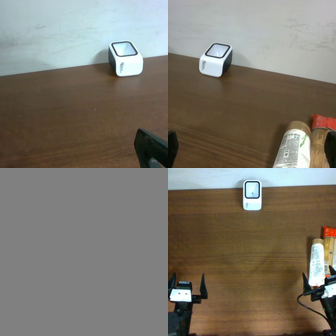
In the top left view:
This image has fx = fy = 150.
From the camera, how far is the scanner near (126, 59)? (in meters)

0.528 m

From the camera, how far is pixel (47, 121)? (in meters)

0.366 m

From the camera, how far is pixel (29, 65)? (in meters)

0.608 m

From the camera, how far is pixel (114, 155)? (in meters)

0.289 m

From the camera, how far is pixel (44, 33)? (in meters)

0.560 m

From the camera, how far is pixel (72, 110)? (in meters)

0.399 m

